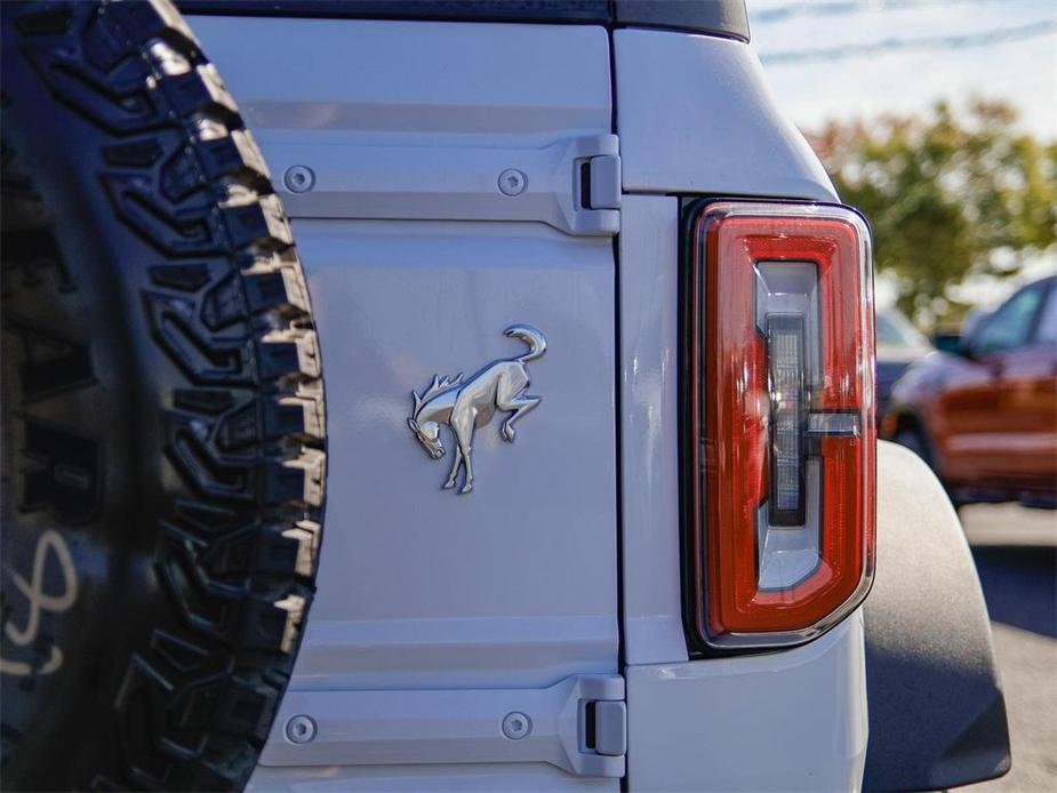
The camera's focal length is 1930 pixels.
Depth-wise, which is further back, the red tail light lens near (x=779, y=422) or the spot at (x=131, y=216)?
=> red tail light lens near (x=779, y=422)
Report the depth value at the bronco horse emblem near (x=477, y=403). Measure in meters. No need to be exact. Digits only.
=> 1.44
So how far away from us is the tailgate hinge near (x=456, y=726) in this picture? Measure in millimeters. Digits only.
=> 1451
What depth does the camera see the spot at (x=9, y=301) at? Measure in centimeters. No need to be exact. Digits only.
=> 126
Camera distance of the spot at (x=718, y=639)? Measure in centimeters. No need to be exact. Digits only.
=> 147
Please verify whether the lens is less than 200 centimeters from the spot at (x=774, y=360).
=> Yes
